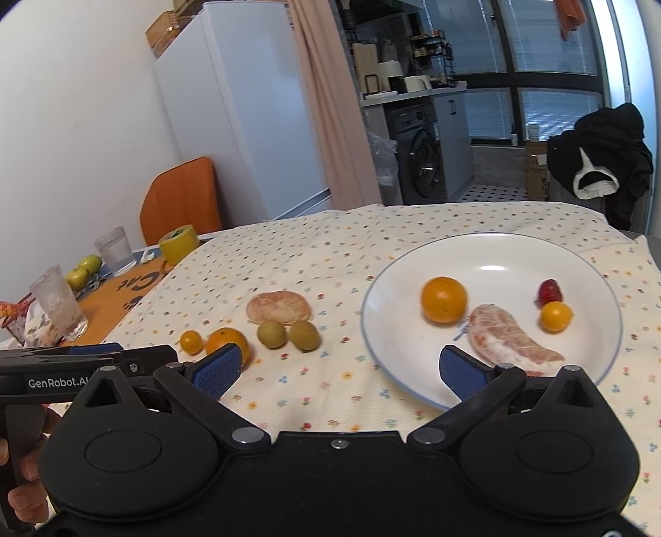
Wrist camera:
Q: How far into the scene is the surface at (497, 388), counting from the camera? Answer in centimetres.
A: 7.2
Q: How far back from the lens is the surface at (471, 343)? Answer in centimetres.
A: 21.8
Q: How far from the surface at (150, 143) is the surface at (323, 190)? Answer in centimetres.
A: 83.1
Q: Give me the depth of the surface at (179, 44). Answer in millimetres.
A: 813
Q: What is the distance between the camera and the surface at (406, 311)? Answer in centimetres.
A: 25.8
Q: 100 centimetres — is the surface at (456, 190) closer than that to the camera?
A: no
